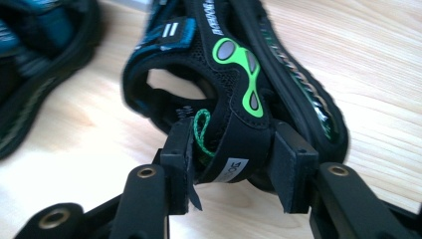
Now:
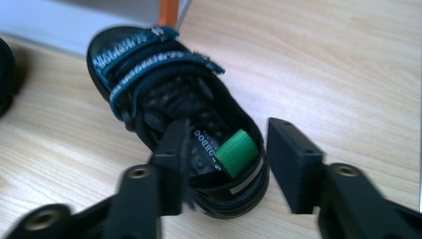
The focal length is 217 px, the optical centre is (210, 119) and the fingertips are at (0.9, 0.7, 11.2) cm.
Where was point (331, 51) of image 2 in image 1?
[419, 17]
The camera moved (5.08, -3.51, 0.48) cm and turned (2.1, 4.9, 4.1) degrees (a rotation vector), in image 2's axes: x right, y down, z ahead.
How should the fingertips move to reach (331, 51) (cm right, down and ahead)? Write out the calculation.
Match in image 1: (419, 17)
Lens distortion: small
With the camera's turn undone = (419, 17) rotated by (-2.1, -4.9, -4.1) degrees = (376, 21)
Shift in x = 376 - 331 = 45 px
Pixels from centre = 376 - 210 = 166 px
Depth = (focal length · move right - pixels from centre · move ahead) / shift = (217 · 5.08 - 166 · 0.48) / 45 = (1102.36 - 79.68) / 45 = 1022.68 / 45 = 22.7 cm
Right of the camera ≈ 12.8 cm
Down from the camera ≈ -7.2 cm
From the fingertips = (right, down, depth) - fingertips = (12.8, -7.2, 22.7) - (0.9, 0.7, 11.2) = (11.9, -7.9, 11.5) cm
Between the fingers? no
